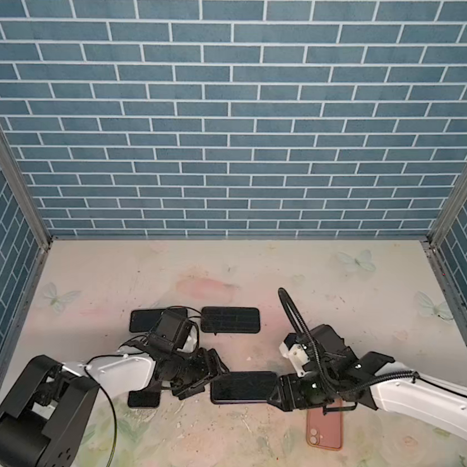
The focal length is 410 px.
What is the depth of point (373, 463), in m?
0.835
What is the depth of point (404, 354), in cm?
100.4
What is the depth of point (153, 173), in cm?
109.6
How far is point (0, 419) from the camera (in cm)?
47.4
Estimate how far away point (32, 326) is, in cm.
104.3
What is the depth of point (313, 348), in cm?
69.4
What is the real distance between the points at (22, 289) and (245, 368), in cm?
67.1
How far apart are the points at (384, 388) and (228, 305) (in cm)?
54.3
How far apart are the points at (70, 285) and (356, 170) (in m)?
0.832
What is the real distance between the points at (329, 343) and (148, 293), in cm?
57.1
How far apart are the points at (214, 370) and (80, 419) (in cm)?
38.2
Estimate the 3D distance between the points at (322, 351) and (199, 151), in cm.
61.1
